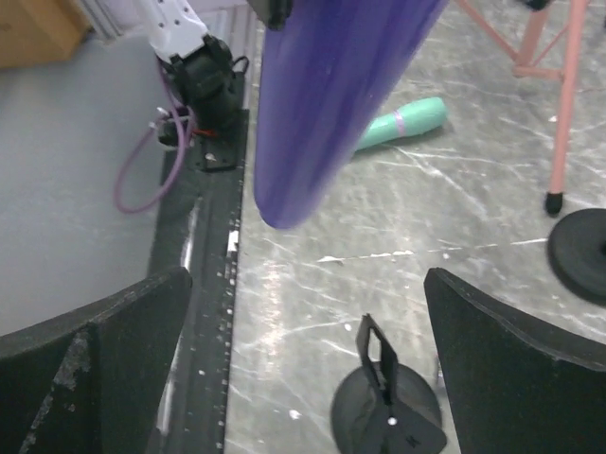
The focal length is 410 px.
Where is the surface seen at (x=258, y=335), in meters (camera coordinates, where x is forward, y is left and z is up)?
(0.476, 0.050, -0.125)

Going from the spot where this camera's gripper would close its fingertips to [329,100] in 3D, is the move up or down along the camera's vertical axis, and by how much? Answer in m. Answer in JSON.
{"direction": "up", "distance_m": 0.050}

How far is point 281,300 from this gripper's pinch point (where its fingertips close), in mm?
350

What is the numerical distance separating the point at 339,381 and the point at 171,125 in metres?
0.449

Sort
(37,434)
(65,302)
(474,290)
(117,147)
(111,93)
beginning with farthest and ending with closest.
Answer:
(111,93) → (117,147) → (65,302) → (474,290) → (37,434)

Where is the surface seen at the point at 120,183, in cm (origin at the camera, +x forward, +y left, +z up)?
(62.3, 27.1, 6.4)

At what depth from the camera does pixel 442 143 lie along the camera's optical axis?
21.94 inches

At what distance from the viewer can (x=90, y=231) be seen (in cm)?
58.9

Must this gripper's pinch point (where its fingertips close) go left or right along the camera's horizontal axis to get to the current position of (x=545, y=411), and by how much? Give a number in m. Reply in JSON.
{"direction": "right", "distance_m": 0.041}

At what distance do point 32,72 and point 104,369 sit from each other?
0.916 meters

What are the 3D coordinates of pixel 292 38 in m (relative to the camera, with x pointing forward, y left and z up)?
(0.095, 0.002, 0.044)

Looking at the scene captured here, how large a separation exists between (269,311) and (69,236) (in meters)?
0.319

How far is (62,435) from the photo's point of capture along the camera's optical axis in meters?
0.081

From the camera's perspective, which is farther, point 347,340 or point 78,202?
point 78,202

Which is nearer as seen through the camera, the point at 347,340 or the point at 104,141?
the point at 347,340

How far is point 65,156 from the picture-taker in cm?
67.3

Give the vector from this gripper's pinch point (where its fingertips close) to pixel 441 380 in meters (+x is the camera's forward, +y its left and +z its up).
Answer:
(0.265, -0.141, -0.140)

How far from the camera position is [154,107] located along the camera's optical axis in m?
0.692

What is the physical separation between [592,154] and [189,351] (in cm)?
55.5

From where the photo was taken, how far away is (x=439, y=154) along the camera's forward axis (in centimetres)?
54.9

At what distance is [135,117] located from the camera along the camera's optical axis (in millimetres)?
688

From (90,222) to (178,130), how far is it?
181mm

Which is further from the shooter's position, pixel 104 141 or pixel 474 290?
pixel 104 141

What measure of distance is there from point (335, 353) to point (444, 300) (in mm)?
343

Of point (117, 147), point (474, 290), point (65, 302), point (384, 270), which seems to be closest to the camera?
point (474, 290)

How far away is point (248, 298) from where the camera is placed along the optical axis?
0.500 m

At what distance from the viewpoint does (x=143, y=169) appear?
628 millimetres
